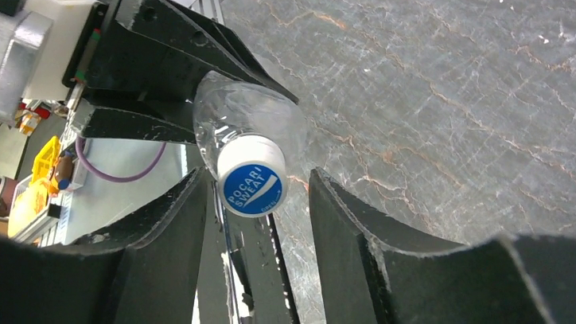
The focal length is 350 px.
[request] Suppose the right arm holds the bottle at column 250, row 128 and the left arm holds the cap at column 250, row 162, each across its width. Which arm has its fingers farther apart, right arm or left arm?
[reply] right arm
[request] If the robot must push one through a tight opening, which is the safer choice, the cap at column 250, row 162 or the bottle at column 250, row 128?
[reply] the cap
